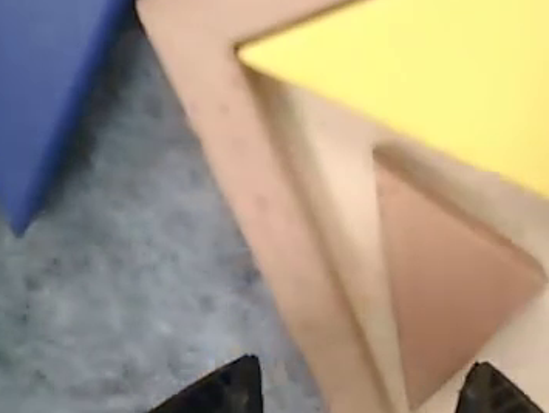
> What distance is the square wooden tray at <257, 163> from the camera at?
4.0 in.
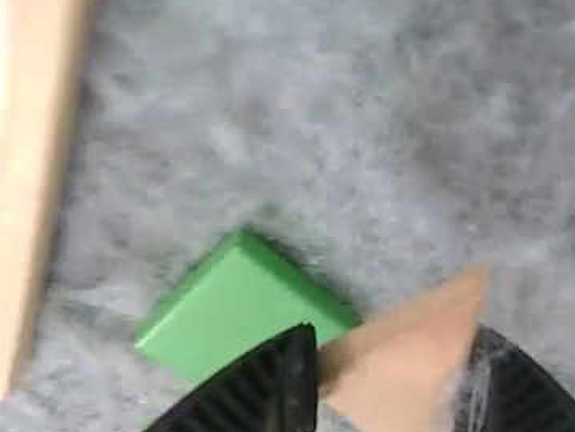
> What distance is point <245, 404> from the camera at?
4.2 in.
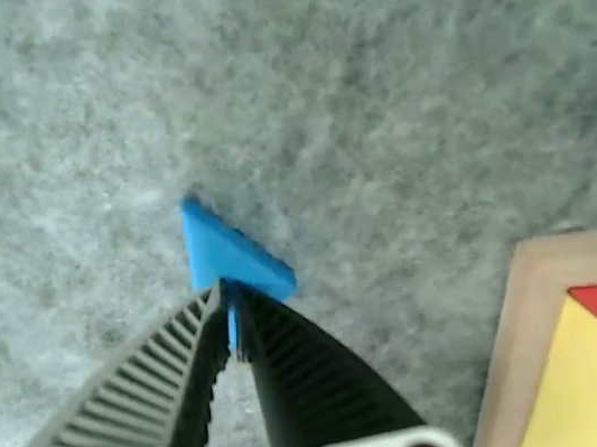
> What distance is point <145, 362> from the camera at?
3.7 in.
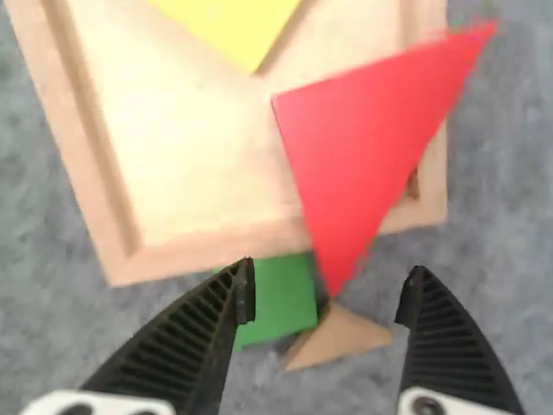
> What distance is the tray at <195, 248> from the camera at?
5.5 in.
